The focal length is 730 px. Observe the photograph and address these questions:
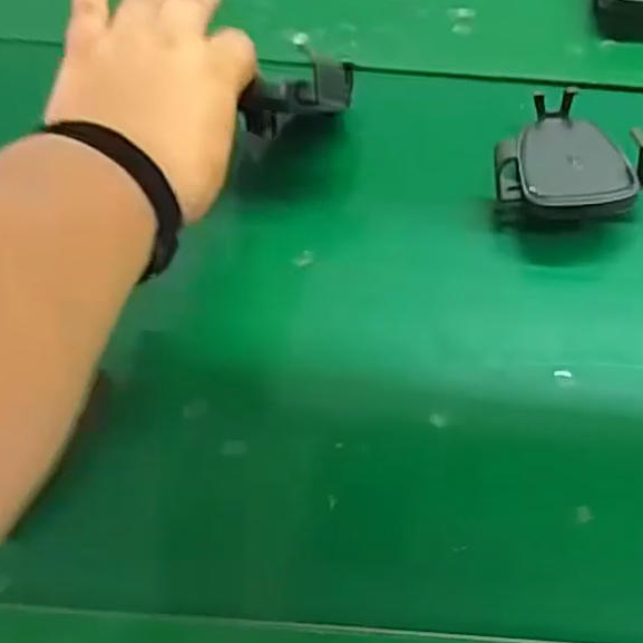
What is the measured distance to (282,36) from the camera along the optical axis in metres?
0.603

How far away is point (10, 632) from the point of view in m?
0.339

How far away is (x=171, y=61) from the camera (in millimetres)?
425

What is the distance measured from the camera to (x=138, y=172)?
378 millimetres

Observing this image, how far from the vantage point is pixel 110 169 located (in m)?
0.359

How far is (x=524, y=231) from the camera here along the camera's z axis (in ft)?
1.618

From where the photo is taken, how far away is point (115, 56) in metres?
0.425

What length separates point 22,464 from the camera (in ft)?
0.865
